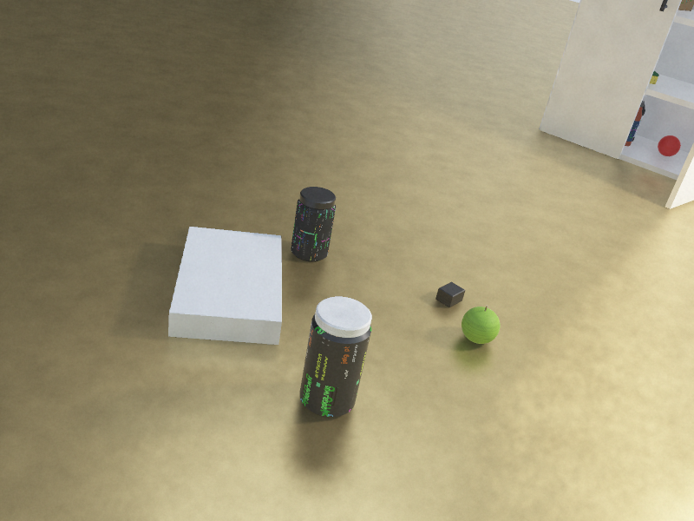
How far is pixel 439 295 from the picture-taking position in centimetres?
117.3

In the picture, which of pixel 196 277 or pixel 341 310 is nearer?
pixel 341 310

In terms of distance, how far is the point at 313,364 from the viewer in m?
0.857

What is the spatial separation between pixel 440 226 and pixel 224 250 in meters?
0.508

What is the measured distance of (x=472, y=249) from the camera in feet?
4.476

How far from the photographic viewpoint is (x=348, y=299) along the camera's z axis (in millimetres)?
873

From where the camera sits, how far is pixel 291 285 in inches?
45.18

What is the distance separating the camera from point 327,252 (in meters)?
1.231

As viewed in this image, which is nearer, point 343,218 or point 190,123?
point 343,218

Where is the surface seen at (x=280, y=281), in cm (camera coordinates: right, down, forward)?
(-10.5, 3.4, 107.1)

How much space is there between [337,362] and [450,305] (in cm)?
37.8

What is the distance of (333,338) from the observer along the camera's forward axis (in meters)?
0.826

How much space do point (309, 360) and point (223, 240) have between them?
365mm

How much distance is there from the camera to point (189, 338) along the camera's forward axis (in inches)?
38.79

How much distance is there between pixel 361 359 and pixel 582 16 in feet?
4.910

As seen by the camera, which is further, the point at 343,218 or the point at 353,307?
the point at 343,218

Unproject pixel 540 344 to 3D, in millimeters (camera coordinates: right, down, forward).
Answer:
(318, 138, 1118)
